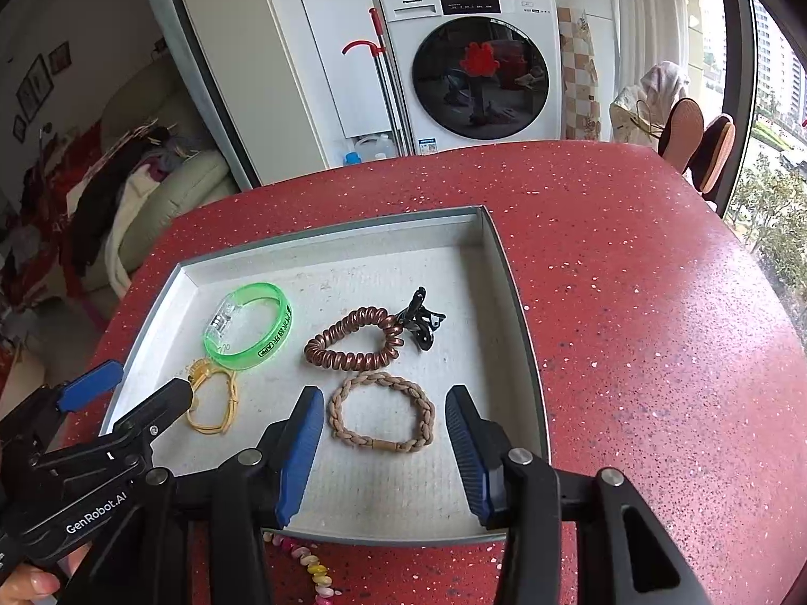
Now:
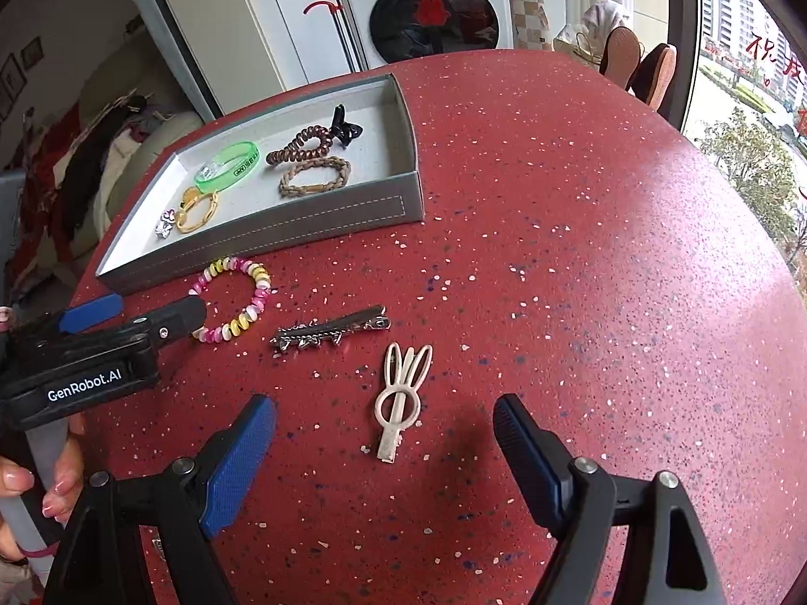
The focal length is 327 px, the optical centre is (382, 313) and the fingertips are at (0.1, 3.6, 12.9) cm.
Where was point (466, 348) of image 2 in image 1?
out of view
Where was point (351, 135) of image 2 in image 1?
[432, 330]
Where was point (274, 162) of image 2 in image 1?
[315, 361]
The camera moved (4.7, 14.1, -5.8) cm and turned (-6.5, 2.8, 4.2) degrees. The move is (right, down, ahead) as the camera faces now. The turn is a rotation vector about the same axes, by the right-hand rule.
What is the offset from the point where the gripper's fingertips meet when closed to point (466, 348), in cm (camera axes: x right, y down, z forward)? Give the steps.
Same point in image 1: out of view, so can't triangulate
Estimated depth: about 14.5 cm
Right of the camera = (x - centre x) * depth / focal length = (466 - 382) * 14.5 / 327 = 3.7 cm
Down from the camera = (y - centre y) * depth / focal length = (348 - 313) * 14.5 / 327 = 1.6 cm
Offset = (right, down, depth) - fingertips = (3.7, 1.6, 14.5) - (0.1, 3.6, 12.9) = (3.6, -2.0, 1.6) cm
Between the fingers? no
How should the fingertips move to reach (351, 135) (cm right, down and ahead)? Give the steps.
Same point in image 1: (432, 330)
Lens distortion: too large to triangulate
Estimated depth: about 25.3 cm
Right of the camera: about -2.7 cm
Down from the camera: about -15.4 cm
Offset = (right, down, depth) - fingertips = (-2.7, -15.4, 25.3) - (0.1, 3.6, 12.9) = (-2.8, -19.0, 12.4) cm
Between the fingers? no
